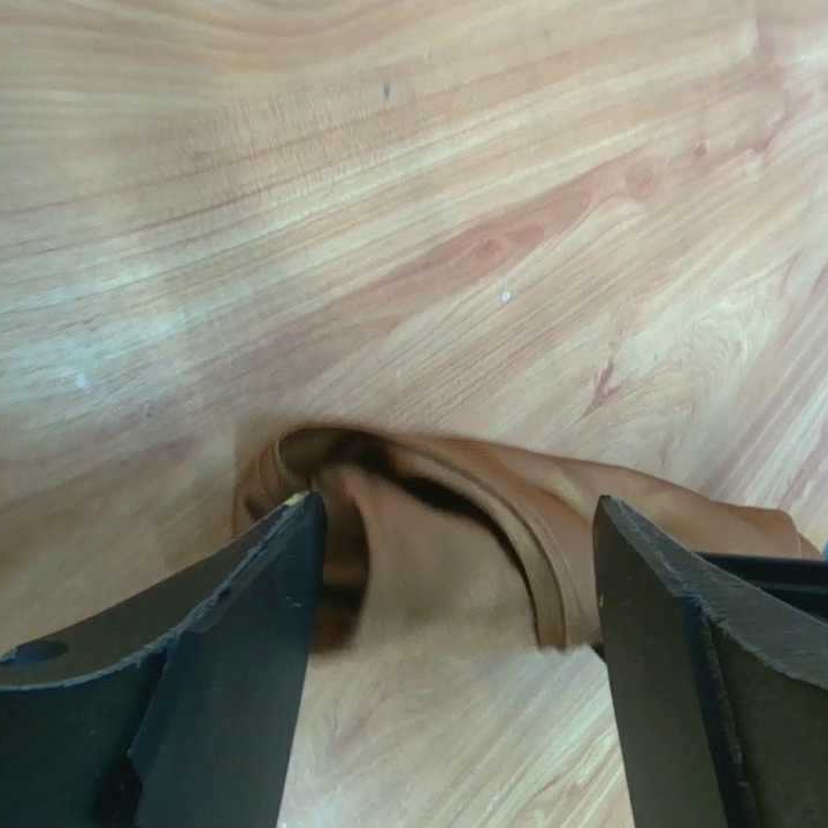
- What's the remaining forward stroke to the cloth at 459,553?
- 0.7 cm
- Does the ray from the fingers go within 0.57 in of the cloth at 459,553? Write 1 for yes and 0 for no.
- 0
